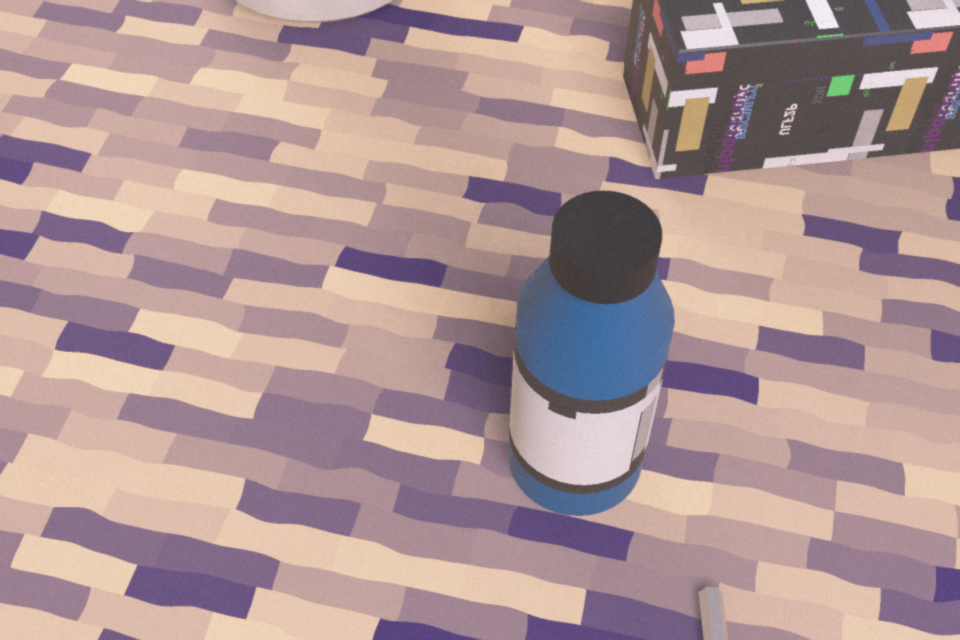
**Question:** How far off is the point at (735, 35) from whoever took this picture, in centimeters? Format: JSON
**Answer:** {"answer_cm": 46.0}

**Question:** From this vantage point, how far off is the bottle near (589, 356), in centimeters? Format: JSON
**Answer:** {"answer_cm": 34.6}

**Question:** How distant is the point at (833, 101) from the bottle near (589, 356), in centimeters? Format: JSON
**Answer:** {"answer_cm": 20.1}

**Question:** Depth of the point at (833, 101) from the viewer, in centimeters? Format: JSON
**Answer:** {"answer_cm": 48.7}

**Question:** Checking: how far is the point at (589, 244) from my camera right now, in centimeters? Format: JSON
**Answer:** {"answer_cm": 33.2}

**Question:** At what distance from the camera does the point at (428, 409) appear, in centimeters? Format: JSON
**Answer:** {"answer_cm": 43.9}

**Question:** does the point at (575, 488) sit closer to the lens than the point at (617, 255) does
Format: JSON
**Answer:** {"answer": false}

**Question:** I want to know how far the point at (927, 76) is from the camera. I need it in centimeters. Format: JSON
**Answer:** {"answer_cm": 48.3}

